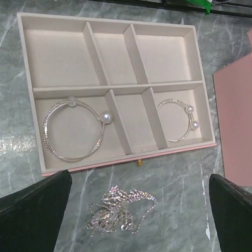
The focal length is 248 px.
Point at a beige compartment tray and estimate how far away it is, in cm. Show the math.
Location: (112, 84)
Endpoints: (106, 19), (129, 160)
Apparent size = √((129 - 106)² + (160 - 19)²) = 143 px
True size ≈ 16.8 cm
Distance = focal length × true size / apparent size = 248 × 16.8 / 143 = 29.1 cm
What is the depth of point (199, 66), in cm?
33.7
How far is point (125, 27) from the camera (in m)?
0.303
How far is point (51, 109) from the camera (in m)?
0.259
